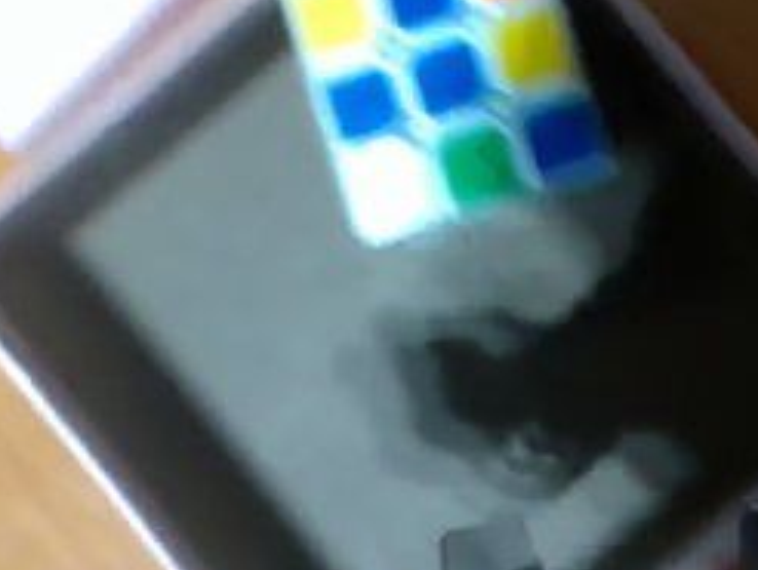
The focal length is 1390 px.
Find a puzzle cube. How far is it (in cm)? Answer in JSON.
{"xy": [426, 23], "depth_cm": 28.8}
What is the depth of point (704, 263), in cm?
33.8
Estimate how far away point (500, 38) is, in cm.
28.7
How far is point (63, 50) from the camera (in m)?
0.317
